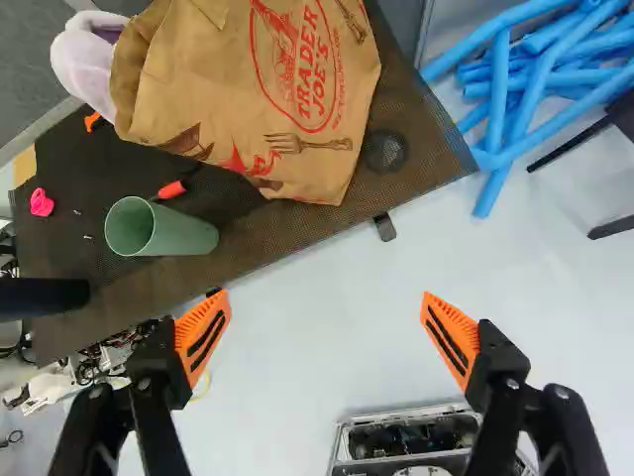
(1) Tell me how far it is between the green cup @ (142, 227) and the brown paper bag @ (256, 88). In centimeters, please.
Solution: 30.3 cm
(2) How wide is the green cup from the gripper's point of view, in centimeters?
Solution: 7.7 cm
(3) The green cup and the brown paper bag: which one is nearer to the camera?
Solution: the brown paper bag
